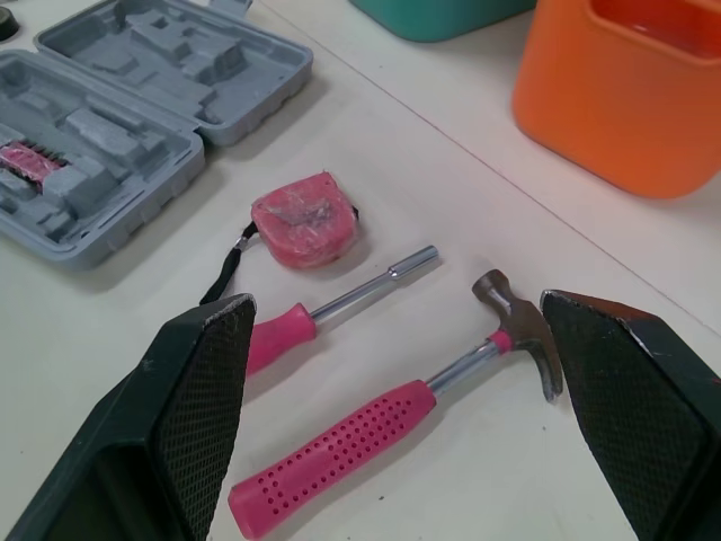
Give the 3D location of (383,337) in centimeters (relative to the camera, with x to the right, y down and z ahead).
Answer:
(1.1, 3.5, 23.6)

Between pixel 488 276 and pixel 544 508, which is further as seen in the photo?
pixel 488 276

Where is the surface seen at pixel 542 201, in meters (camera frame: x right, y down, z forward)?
(0.121, -0.047, 0.298)

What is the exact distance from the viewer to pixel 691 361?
65 millimetres

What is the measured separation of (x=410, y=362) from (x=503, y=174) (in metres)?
0.161

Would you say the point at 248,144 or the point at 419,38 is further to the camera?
the point at 419,38

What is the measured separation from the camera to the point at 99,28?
374mm

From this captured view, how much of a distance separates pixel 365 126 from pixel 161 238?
16.6cm

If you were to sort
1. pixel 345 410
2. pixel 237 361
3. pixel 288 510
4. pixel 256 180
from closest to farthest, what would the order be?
pixel 237 361
pixel 288 510
pixel 345 410
pixel 256 180

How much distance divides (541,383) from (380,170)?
17.1 centimetres

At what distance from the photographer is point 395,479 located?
0.197 m

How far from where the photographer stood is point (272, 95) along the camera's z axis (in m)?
0.323

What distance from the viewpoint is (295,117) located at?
0.334m

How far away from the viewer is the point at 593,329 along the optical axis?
8.0 centimetres

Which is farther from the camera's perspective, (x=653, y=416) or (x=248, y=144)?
(x=248, y=144)

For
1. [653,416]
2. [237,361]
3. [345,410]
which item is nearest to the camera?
[653,416]

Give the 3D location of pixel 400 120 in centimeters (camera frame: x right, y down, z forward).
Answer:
(2.8, -11.6, 33.9)

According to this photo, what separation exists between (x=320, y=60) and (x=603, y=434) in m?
0.375

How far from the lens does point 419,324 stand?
241 millimetres

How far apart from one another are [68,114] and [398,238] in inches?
10.02

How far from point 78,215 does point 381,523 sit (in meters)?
0.246

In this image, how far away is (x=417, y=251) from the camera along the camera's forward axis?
0.871 ft

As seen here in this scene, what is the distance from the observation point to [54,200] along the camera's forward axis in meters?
0.267
